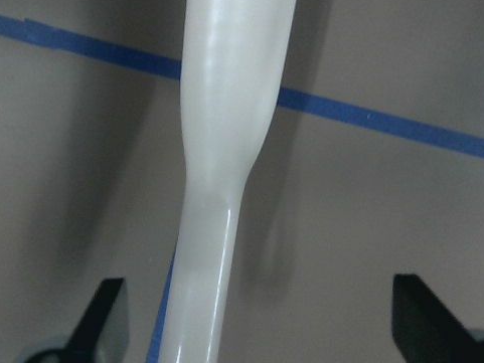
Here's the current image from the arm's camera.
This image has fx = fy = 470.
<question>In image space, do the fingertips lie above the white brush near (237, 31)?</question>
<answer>No.</answer>
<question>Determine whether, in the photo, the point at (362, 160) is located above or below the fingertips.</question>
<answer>In the photo, the point at (362, 160) is above the fingertips.</answer>
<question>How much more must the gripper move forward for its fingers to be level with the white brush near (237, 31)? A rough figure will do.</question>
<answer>It's 0.01m.</answer>
